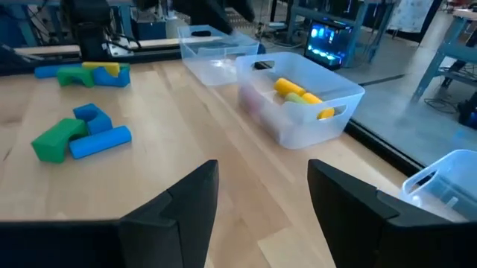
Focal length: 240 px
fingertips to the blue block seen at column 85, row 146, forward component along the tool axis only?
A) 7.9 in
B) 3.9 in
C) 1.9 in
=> A) 7.9 in
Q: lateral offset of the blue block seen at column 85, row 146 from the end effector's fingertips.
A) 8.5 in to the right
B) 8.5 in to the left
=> B) 8.5 in to the left
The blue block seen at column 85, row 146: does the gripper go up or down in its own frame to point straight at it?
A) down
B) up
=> A) down
